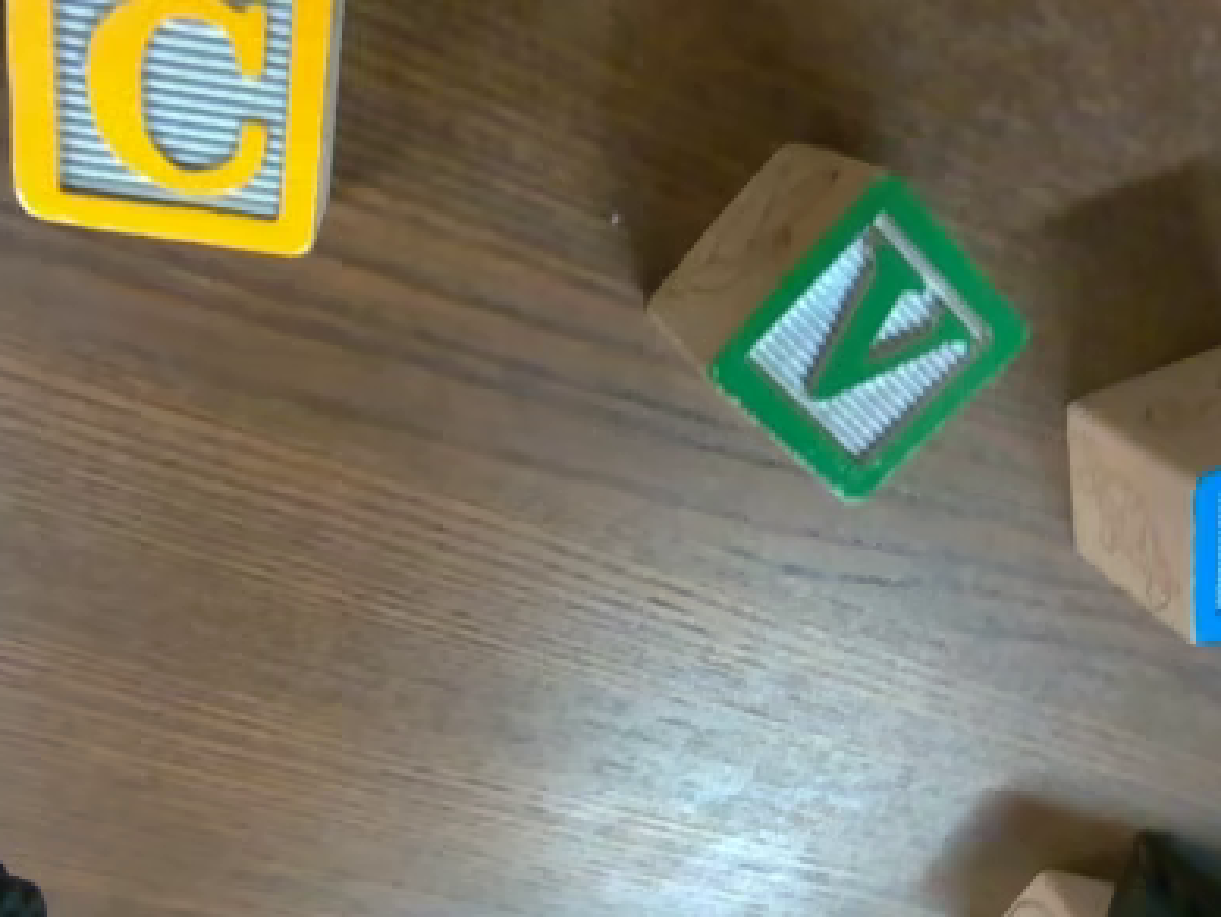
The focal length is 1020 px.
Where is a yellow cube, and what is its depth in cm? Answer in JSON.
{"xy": [171, 76], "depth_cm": 10.0}
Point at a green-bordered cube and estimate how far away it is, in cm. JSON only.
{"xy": [833, 306], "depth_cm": 11.9}
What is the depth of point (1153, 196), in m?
0.149
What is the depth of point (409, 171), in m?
0.135
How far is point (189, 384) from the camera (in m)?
0.144
